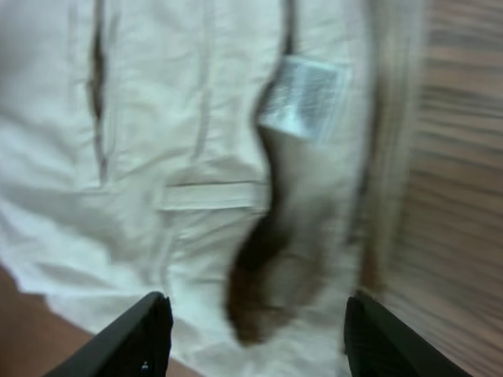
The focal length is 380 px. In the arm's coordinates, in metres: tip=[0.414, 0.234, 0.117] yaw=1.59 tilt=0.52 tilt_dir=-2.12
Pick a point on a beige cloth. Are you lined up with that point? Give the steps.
Beige cloth: pixel (126, 53)
Going straight down, the gripper lands at: (344, 219)
Gap right in the picture ≈ -0.115 m
Gap up in the picture ≈ 0.080 m
Picture right, in the arm's axes = (cos(yaw), sin(yaw)) = (cos(1.59), sin(1.59)) = (-0.019, 1.000)
Picture up, in the arm's axes = (-sin(yaw), cos(yaw)) = (-1.000, -0.019)
Move = gap right × picture right + gap up × picture up = -0.115 × (-0.019, 1.000) + 0.080 × (-1.000, -0.019) = (-0.078, -0.117) m
New position = tip + move = (0.414, 0.234) + (-0.078, -0.117) = (0.336, 0.117) m
Length of the move = √((-0.078)² + (-0.117)²) = 0.141 m
Lined up (within 0.02 m)? 0.141 ≥ 0.02, so no
